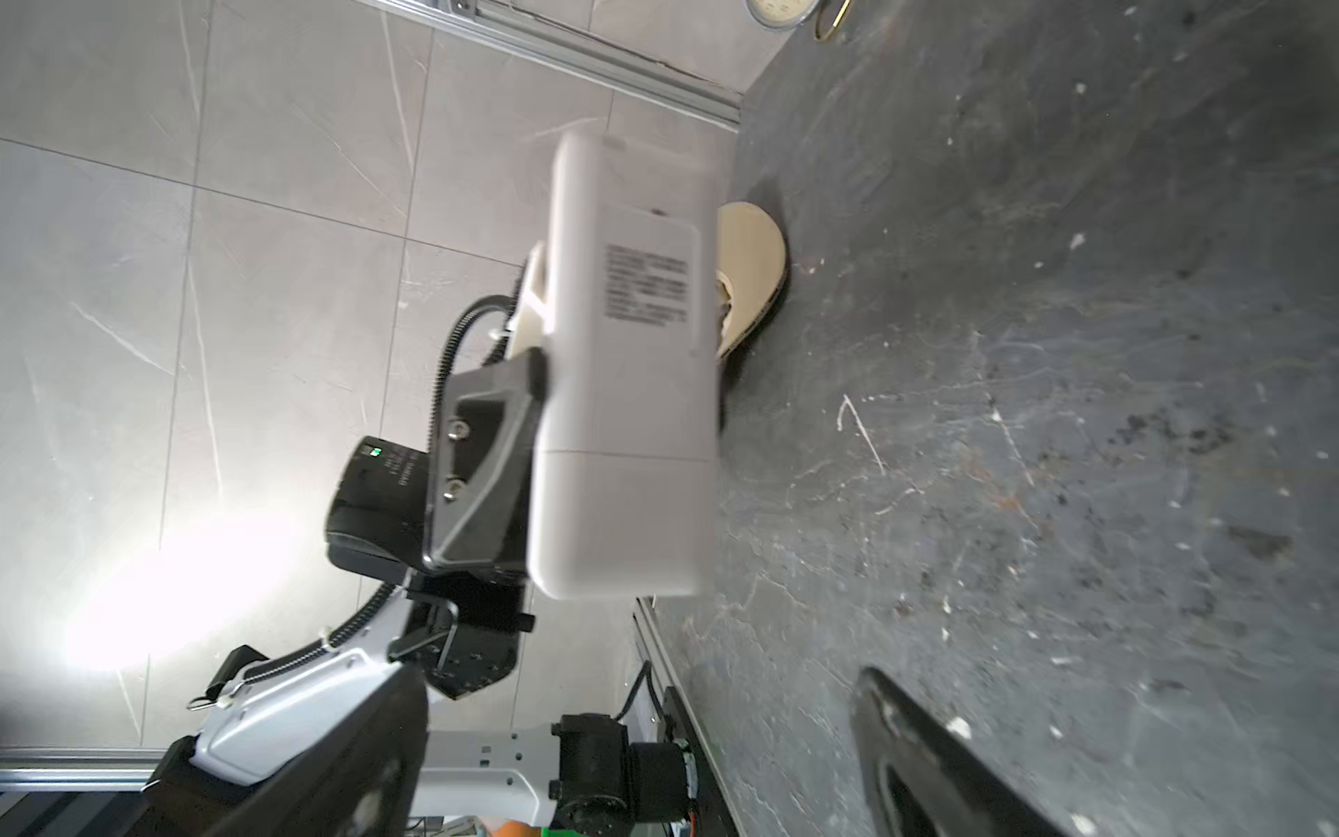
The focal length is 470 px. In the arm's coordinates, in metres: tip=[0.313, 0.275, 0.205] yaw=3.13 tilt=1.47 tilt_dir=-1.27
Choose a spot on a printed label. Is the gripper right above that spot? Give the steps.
Printed label: at (648, 285)
Spot straight below the gripper: (1264, 751)
Error right in the image ≈ 0.031 m (as if seen from straight overhead; perspective puts the point's pixel left of the landing spot)
Error up in the image ≈ 0.092 m
Image right, in the arm's axes = (cos(yaw), sin(yaw)) = (cos(3.13), sin(3.13)) = (-1.000, 0.012)
Image up, in the arm's axes = (-sin(yaw), cos(yaw)) = (-0.012, -1.000)
Move = error right × image right + error up × image up = 0.031 × (-1.000, 0.012) + 0.092 × (-0.012, -1.000) = (-0.032, -0.092) m
New position = tip + move = (0.313, 0.275) + (-0.032, -0.092) = (0.281, 0.183) m
Distance to move = √((-0.032)² + (-0.092)²) = 0.097 m
Lined up (within 0.02 m)? 0.097 ≥ 0.02, so no
